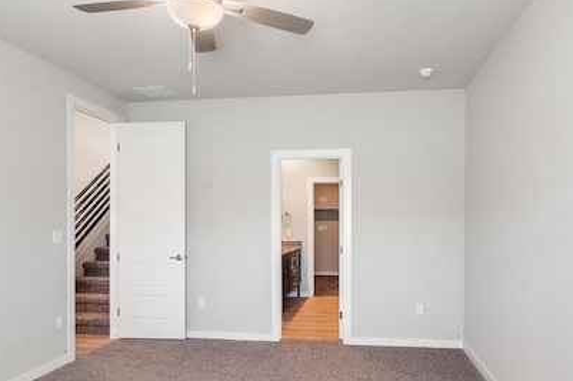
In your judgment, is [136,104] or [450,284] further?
[136,104]

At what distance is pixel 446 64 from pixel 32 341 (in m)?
4.06

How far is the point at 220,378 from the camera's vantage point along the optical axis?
3.19 meters

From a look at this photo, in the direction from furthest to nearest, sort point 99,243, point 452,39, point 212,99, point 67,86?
point 99,243, point 212,99, point 67,86, point 452,39

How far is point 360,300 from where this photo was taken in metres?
4.04

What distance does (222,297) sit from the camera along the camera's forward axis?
14.2 ft

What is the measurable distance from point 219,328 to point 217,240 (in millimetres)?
954

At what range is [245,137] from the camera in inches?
173

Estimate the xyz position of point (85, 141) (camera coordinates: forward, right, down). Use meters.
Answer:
(6.63, -3.15, -0.75)

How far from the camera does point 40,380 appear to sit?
3262 mm

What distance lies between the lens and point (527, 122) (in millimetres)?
2292

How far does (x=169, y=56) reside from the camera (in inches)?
131

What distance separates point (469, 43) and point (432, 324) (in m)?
2.64

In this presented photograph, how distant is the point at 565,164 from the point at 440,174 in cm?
214

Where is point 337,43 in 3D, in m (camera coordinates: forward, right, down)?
(2.96, 0.39, -1.07)

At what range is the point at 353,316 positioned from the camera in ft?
13.2

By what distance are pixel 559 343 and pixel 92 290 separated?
4846 millimetres

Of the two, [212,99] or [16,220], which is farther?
[212,99]

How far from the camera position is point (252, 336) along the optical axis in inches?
167

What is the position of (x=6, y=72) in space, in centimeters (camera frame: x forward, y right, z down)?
(317, -205, -87)

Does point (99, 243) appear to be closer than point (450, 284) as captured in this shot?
No

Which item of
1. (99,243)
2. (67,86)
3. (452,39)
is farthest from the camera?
(99,243)

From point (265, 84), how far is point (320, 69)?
679mm
